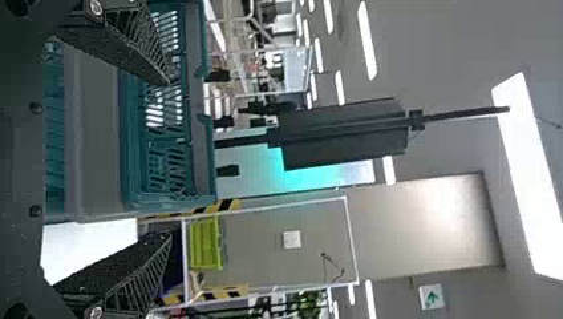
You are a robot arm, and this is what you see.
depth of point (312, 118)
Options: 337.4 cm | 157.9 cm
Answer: 157.9 cm
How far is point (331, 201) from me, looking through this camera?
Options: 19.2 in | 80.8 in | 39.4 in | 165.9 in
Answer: 80.8 in
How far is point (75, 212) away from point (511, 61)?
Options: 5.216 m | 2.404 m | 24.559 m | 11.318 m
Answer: 2.404 m
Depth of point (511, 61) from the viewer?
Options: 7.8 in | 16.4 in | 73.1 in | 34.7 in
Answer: 73.1 in
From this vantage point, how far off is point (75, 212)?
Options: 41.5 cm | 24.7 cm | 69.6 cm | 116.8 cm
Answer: 24.7 cm
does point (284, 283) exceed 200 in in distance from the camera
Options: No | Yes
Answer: No
